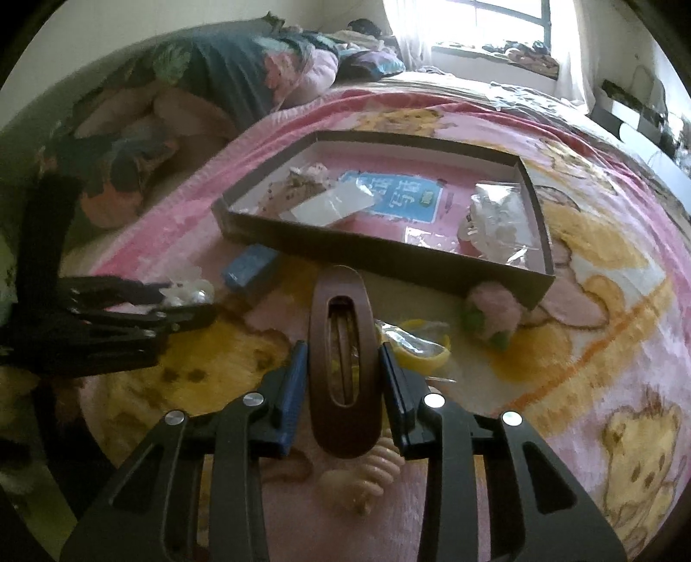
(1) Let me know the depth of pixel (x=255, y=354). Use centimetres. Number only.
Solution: 16.4
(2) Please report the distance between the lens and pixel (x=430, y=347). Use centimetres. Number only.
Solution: 14.2
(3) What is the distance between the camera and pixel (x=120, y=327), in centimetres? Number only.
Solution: 11.1
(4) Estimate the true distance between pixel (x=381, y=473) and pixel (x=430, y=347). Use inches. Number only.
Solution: 2.9
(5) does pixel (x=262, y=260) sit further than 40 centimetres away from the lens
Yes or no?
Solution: No
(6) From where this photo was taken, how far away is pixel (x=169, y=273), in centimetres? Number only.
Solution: 23.3
